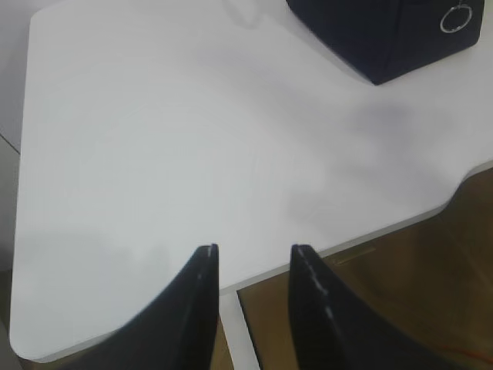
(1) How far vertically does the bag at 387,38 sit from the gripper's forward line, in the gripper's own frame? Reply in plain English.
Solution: Moving 0.064m up aligns it.
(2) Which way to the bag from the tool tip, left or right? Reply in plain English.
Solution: Hmm, right.
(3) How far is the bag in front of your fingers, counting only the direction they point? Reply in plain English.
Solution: Approximately 0.314m.
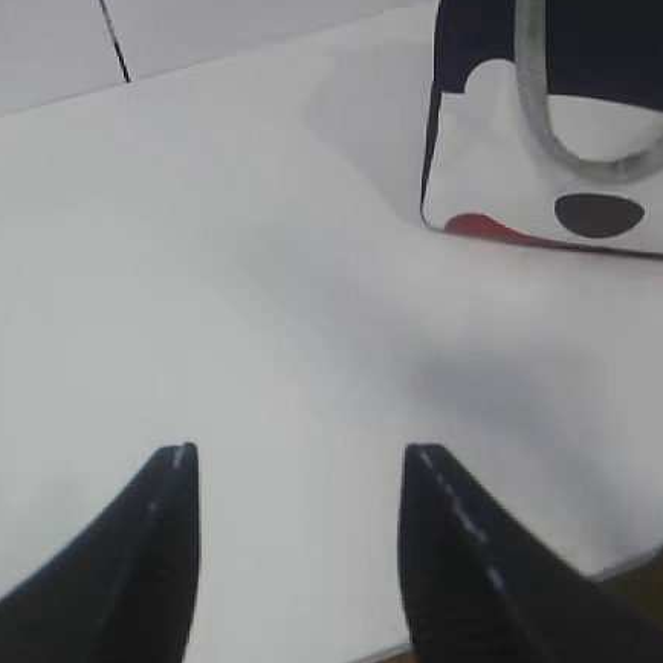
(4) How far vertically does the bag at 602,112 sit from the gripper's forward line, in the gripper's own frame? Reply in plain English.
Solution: Moving 0.020m up aligns it.
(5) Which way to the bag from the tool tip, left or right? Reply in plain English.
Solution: Hmm, right.
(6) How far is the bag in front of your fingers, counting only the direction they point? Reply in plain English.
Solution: Approximately 0.357m.
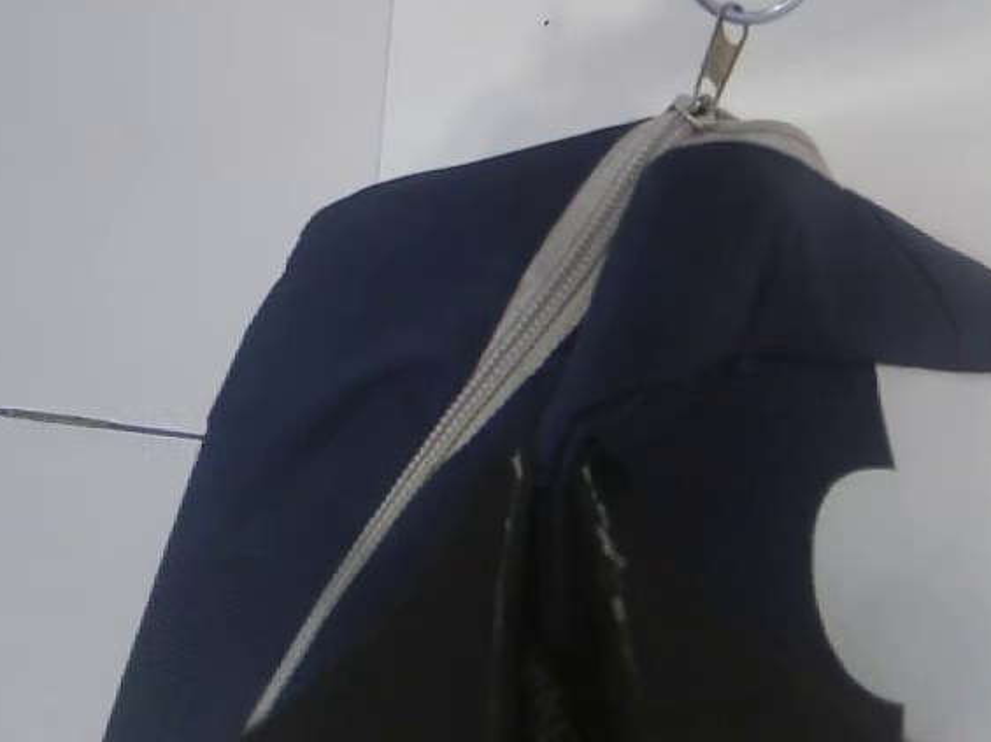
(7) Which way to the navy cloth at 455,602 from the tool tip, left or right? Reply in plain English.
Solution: Hmm, left.
